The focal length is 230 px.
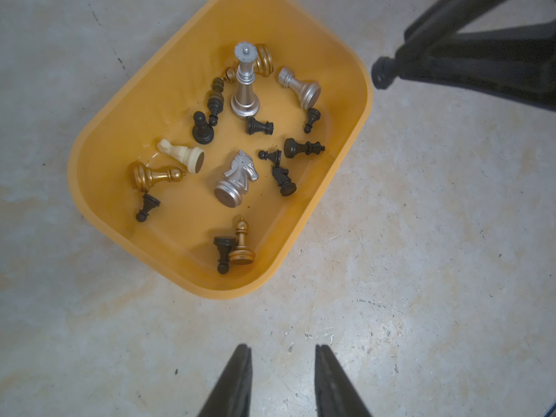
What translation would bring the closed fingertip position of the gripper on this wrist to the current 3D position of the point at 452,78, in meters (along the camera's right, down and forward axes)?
(0.079, -0.108, 0.013)

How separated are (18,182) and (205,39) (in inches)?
7.97

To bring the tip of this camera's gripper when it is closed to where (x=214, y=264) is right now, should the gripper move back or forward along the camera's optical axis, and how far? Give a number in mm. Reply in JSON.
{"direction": "forward", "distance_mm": 125}

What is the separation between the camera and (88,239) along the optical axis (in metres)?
0.20

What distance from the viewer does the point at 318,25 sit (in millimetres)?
221

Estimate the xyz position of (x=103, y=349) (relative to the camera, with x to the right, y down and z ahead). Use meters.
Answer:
(-0.146, 0.111, 0.189)

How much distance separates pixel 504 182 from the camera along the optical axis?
1.070 ft

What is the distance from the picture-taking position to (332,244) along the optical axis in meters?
0.25

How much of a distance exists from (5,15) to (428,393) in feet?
1.82

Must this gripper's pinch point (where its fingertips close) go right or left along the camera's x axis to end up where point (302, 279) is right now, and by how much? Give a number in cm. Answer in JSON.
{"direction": "right", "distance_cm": 2.7}

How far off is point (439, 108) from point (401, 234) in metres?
0.18

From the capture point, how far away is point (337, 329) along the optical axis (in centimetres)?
23.6

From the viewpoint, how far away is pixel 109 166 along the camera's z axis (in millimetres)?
186

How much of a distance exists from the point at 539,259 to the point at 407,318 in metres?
0.22

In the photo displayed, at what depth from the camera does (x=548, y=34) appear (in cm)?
9.7

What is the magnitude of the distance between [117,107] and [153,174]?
0.190ft

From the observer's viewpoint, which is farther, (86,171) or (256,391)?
(256,391)

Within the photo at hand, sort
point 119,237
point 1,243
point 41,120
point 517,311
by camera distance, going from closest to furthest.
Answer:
point 119,237, point 1,243, point 41,120, point 517,311

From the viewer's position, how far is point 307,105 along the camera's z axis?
26.2 centimetres

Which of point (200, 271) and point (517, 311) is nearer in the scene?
point (200, 271)

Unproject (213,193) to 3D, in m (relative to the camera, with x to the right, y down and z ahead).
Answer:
(-0.064, -0.013, 0.234)

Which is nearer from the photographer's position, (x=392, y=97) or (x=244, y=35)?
(x=244, y=35)

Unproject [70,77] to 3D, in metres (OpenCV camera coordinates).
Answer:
(-0.203, -0.120, 0.228)

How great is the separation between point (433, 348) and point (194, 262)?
0.27 meters

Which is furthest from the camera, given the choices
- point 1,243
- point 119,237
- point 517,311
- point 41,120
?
point 517,311

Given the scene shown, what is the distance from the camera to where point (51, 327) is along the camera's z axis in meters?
0.18

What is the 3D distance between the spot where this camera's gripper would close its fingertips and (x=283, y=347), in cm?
14.6
